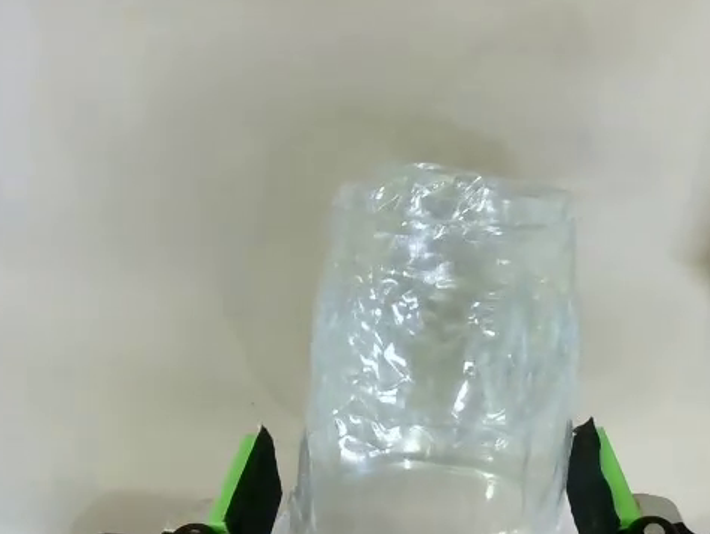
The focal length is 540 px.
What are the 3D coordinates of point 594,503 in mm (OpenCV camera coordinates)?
(54, 53, 107)

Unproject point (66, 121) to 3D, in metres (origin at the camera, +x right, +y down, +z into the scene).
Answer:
(-0.092, -0.047, 0.152)

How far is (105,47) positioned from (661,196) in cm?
17.5

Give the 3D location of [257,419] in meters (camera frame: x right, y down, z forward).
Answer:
(-0.035, 0.054, 0.187)

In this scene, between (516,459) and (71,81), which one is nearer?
(516,459)

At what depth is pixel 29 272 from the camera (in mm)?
173

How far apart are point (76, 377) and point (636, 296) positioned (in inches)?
7.99

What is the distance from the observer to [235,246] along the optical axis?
163mm

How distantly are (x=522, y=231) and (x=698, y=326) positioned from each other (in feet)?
0.294

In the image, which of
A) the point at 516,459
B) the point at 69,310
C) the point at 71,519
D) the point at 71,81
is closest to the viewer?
the point at 516,459

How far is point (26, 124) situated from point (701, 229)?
223 mm

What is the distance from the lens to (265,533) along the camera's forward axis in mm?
114

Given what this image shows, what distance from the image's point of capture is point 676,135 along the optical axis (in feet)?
0.458

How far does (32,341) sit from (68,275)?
38 millimetres

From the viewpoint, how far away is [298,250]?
0.534 ft

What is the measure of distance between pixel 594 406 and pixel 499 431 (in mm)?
74

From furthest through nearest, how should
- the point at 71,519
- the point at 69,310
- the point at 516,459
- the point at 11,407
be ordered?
the point at 71,519, the point at 11,407, the point at 69,310, the point at 516,459

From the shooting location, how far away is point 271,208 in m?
0.159

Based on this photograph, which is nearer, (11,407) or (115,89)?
(115,89)

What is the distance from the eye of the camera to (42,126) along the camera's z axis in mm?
153

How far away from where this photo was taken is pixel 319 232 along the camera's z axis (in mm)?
160

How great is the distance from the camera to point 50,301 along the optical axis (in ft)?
0.578
